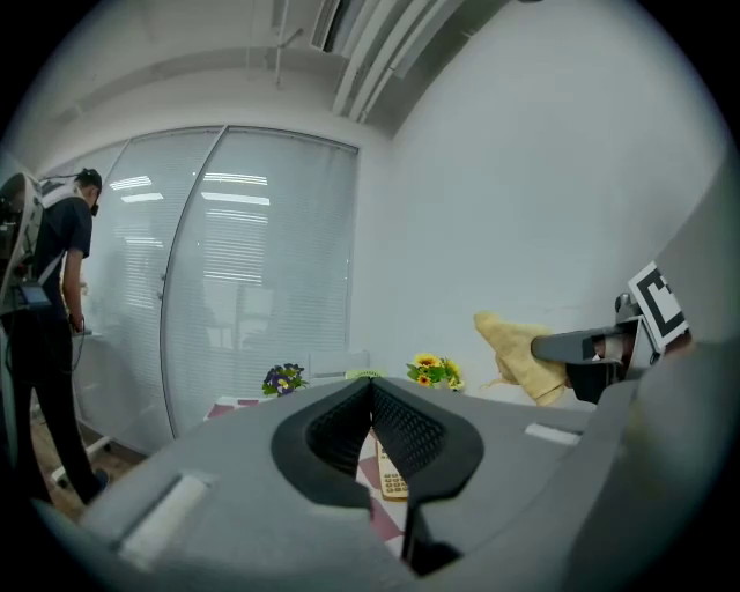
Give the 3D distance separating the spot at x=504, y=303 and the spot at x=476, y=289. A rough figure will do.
approximately 11 cm
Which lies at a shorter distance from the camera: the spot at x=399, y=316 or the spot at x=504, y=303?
the spot at x=504, y=303
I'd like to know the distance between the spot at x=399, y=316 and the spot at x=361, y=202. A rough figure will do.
approximately 80 cm
